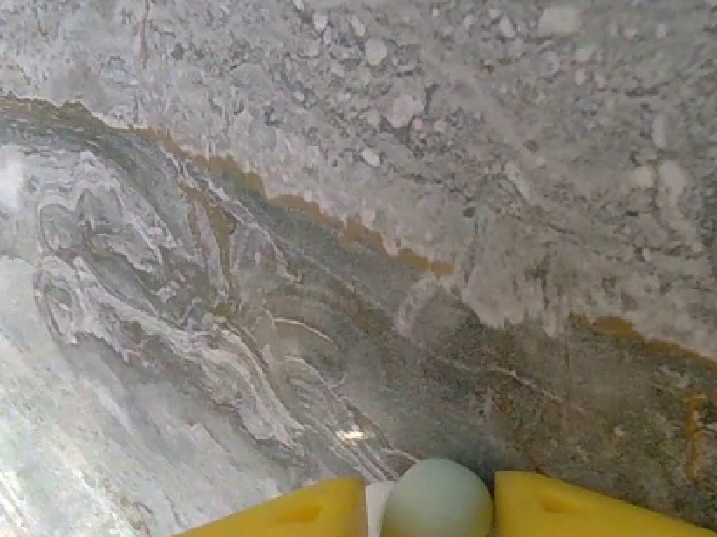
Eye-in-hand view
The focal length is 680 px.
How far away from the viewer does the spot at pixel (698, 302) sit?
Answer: About 64 mm
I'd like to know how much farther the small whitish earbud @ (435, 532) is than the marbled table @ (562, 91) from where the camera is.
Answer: About 20 mm
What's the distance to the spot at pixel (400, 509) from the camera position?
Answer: About 91 mm
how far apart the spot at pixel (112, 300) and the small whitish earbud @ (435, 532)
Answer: About 100 mm
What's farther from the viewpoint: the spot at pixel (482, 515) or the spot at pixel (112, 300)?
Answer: The spot at pixel (112, 300)
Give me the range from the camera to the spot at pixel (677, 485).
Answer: About 73 mm
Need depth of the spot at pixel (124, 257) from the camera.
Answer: About 147 mm
